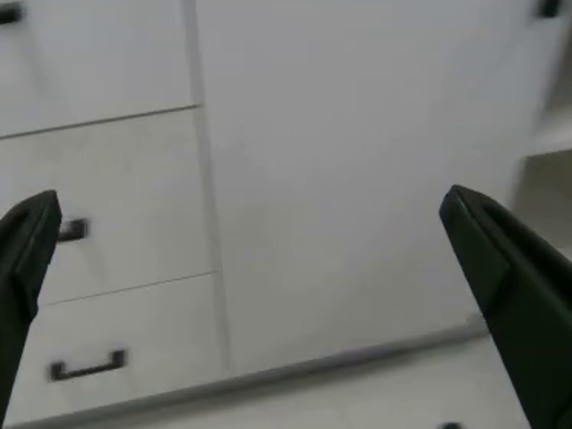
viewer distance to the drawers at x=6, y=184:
0.47 m
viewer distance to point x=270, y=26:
0.47 m
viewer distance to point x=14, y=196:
0.48 m
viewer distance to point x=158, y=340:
0.65 m
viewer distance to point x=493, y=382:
0.87 m
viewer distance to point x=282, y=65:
0.50 m
